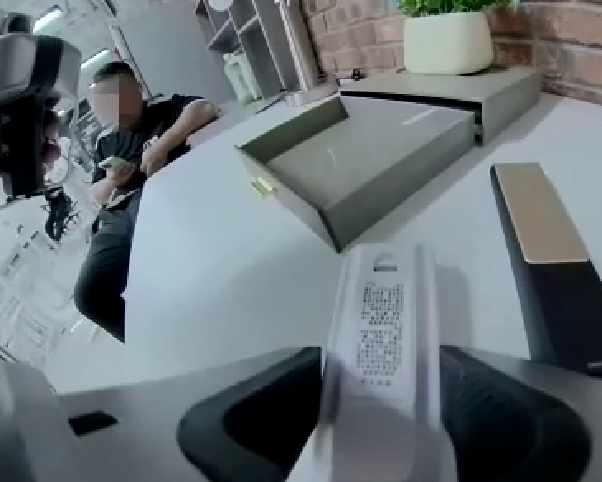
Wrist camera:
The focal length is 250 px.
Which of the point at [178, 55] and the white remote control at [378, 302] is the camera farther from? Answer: The point at [178, 55]
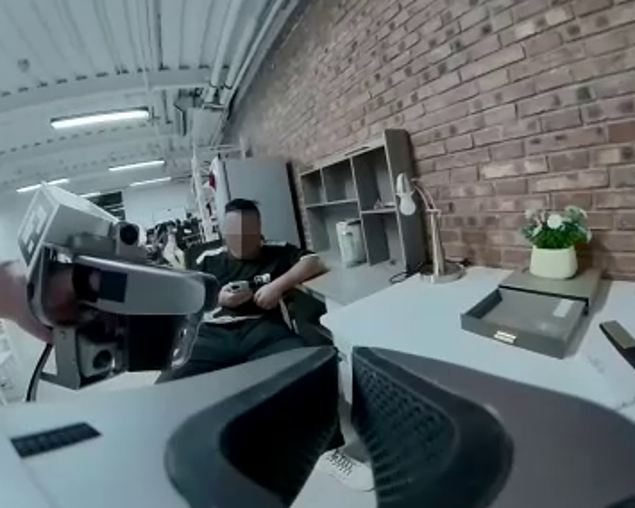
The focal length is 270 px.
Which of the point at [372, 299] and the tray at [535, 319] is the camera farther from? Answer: The point at [372, 299]
